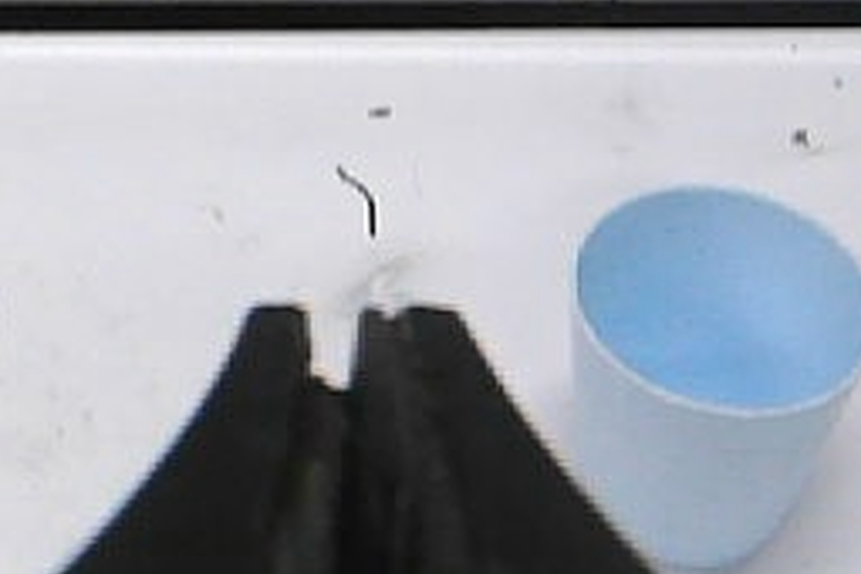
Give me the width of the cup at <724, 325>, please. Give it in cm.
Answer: Looks like 7.0 cm.
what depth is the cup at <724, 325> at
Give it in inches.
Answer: Its depth is about 18.4 in.
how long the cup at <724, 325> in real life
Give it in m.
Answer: It comes to about 0.100 m.
